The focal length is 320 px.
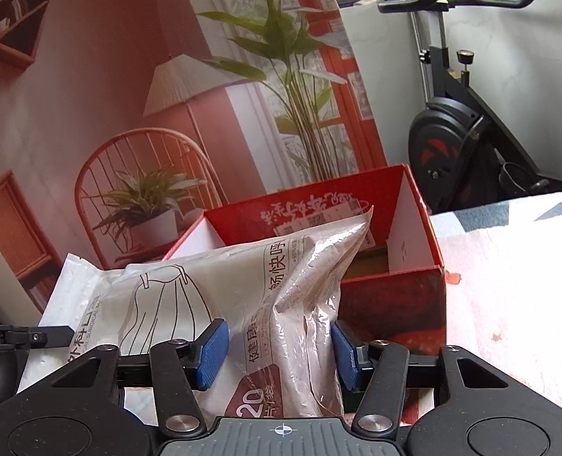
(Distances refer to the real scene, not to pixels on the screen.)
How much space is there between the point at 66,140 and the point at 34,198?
0.20 metres

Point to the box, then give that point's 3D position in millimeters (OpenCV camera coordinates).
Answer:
(409, 278), at (87, 33, 209)

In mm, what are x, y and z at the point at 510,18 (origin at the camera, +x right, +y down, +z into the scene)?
(745, -707, 702)

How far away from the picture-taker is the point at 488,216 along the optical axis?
0.45m

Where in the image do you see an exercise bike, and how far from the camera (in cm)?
(492,133), 77.7 cm

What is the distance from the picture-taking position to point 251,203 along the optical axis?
47.3 cm

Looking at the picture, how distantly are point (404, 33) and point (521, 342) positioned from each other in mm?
1356

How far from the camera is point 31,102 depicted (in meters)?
0.66

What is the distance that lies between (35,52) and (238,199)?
761 millimetres

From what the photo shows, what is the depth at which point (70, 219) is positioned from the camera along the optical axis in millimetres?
808

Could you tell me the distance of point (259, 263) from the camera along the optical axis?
163 mm

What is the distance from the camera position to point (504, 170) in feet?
1.93

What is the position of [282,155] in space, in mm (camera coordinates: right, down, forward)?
(4, -205, 908)

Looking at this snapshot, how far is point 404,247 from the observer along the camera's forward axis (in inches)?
13.28

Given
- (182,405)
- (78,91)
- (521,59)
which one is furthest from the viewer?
(521,59)

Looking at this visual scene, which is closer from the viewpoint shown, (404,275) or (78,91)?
(404,275)

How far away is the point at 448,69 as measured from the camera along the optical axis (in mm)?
842

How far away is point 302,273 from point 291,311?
0.059 feet

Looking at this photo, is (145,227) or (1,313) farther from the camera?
(1,313)
